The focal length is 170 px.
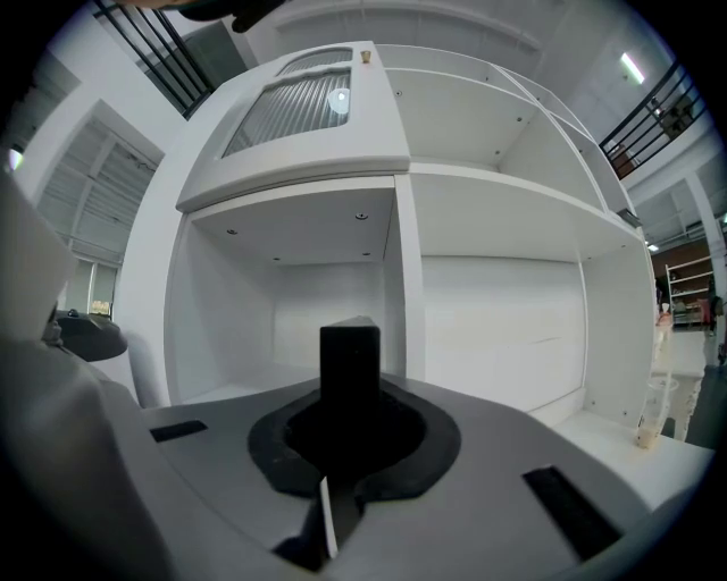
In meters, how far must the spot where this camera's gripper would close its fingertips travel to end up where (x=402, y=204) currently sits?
0.14

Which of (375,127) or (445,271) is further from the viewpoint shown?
(445,271)

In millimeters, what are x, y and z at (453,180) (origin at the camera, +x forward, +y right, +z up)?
(147, 92, 109)

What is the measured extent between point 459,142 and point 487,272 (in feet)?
1.21

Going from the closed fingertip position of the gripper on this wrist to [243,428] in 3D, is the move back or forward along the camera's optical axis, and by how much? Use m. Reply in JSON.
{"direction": "back", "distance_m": 0.066}

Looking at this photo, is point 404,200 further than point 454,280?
No

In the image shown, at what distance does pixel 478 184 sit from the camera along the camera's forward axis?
0.482 ft

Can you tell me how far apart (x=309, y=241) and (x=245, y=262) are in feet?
0.44

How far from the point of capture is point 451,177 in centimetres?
14.3

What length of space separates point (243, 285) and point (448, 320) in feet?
1.38

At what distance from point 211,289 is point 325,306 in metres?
0.22

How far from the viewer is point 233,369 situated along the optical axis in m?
0.23

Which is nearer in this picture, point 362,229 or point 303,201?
point 303,201

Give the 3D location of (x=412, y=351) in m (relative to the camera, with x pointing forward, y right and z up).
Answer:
(0.120, 0.037, -0.047)

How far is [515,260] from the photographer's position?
36.8 centimetres

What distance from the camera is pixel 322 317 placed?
36.7 centimetres

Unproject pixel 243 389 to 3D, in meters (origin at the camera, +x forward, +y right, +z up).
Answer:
(0.206, -0.180, -0.154)

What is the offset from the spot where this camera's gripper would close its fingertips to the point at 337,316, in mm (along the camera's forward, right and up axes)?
(259, -48, -8)

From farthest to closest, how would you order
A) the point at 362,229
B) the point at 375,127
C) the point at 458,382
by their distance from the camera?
the point at 458,382, the point at 362,229, the point at 375,127

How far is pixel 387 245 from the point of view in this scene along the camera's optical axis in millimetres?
242

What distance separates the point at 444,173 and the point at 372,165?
0.236ft

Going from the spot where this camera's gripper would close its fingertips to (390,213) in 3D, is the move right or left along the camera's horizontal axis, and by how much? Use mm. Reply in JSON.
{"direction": "right", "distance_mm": 38}

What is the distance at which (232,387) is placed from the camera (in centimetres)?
20.3

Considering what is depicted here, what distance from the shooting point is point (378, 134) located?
0.445 ft

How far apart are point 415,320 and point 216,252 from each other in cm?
28.0

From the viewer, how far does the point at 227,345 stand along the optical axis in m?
0.22

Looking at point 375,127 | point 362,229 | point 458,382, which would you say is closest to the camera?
point 375,127
